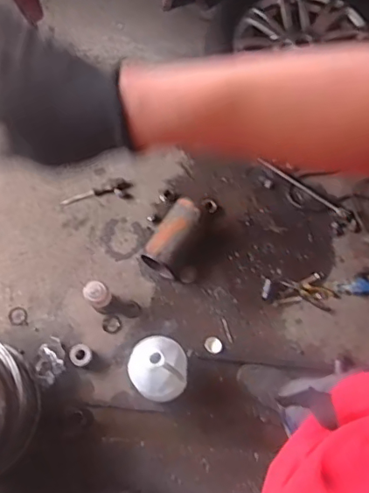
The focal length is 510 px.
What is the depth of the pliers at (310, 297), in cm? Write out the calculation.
Edge pixels: (287, 287), (340, 297)
Actual size across the line of sight ≈ 15.3 cm
Size in pixels = √((340 − 287)² + (297 − 287)²) = 54 px
Distance = focal length × actual size ÷ size in pixels = 510 × 15.3 ÷ 54 = 144.5 cm
